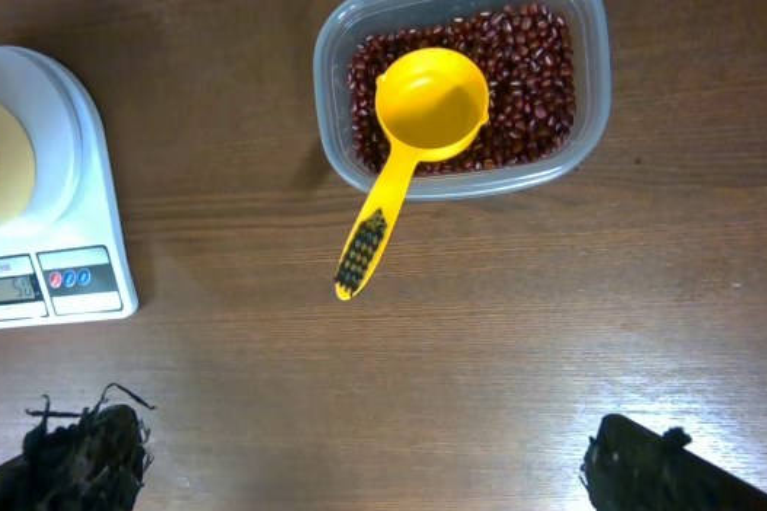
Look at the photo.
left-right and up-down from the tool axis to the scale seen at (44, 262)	left 10.7 inches and down 3.6 inches
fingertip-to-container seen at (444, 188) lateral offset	right 1.6 inches
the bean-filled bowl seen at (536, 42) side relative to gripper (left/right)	right
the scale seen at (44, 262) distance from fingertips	15.7 inches
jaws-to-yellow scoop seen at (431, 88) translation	right 1.3 inches, up 1.9 inches and forward 8.9 inches
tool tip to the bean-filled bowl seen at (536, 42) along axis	9.1 inches
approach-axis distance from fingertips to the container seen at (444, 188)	7.6 inches
